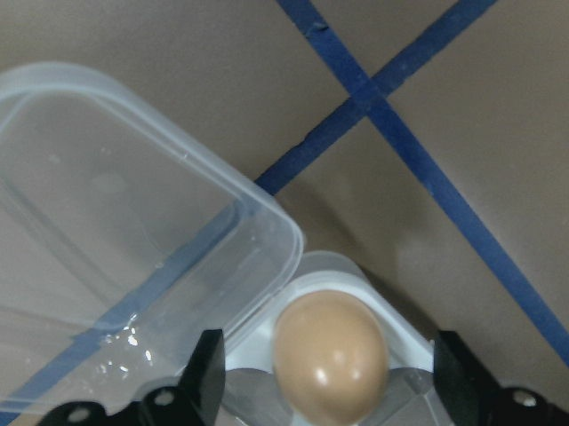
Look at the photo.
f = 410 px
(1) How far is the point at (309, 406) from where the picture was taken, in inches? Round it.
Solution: 5 in.
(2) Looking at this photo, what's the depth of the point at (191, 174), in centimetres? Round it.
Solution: 17 cm.
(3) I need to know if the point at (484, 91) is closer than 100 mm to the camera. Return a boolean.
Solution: False
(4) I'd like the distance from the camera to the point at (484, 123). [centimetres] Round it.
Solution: 17 cm.
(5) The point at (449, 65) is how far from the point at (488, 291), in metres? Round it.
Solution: 0.10 m.
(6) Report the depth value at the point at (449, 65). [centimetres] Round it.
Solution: 16 cm.
